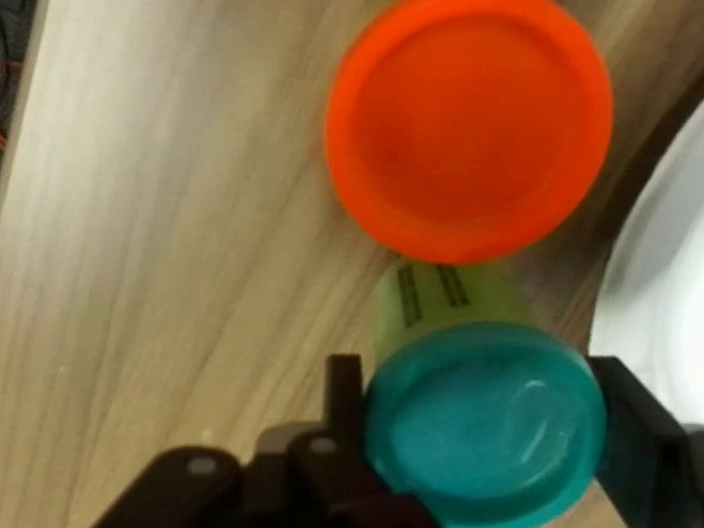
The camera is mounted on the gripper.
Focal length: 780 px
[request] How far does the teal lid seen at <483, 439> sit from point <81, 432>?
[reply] 13.8 cm
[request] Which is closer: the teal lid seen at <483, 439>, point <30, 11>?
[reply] The teal lid seen at <483, 439>
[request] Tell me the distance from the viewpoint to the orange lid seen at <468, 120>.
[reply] 14.2 cm
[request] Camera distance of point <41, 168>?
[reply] 19.5 cm
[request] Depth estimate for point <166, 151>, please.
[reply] 19.5 cm
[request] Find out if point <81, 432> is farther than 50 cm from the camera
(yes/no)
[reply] No
